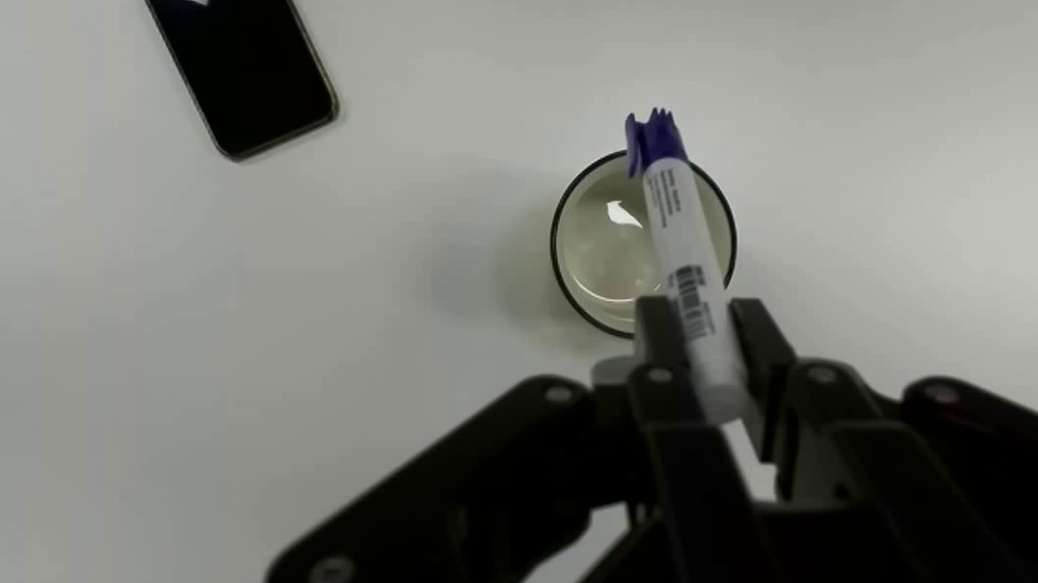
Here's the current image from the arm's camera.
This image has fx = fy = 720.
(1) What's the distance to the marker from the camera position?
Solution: 20 centimetres
